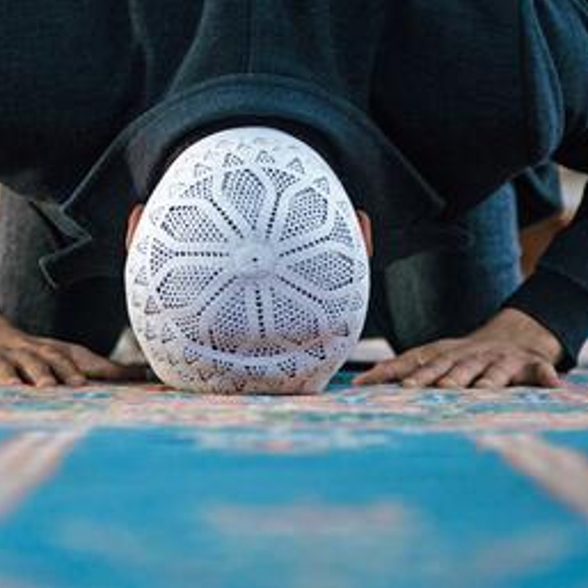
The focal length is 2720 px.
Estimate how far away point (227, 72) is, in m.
2.103
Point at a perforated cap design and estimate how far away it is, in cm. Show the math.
Pixel: (248, 268)
Opposite edges: (241, 392), (255, 129)
Size in the image = sqrt((255 - 241)^2 + (392 - 129)^2) = 263 px
Real size ≈ 20.0 cm
Distance = focal length * real size / size in the image = 2720 * 20.0 / 263 = 206.8 cm
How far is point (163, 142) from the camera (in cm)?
209.4
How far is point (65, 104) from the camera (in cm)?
214.5
